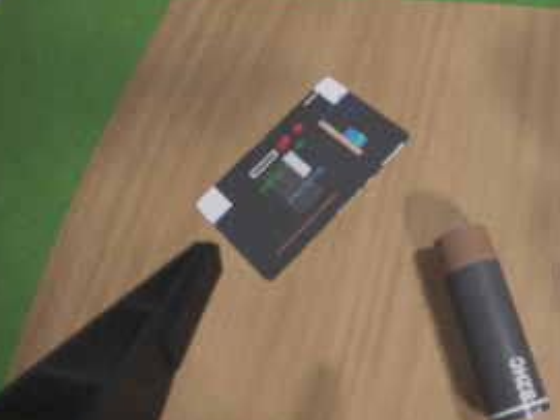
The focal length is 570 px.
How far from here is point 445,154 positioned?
0.749ft

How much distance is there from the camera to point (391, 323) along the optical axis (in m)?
0.21

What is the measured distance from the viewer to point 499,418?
0.543 feet

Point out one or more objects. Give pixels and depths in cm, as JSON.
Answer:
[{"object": "card", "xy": [300, 176], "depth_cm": 24.7}, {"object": "battery", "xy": [490, 327], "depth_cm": 17.5}]

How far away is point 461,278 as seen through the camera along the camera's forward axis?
0.611 ft

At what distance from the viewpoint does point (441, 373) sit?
19.5cm

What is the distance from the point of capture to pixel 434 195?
0.22m

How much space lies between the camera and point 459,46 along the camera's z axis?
0.25 metres
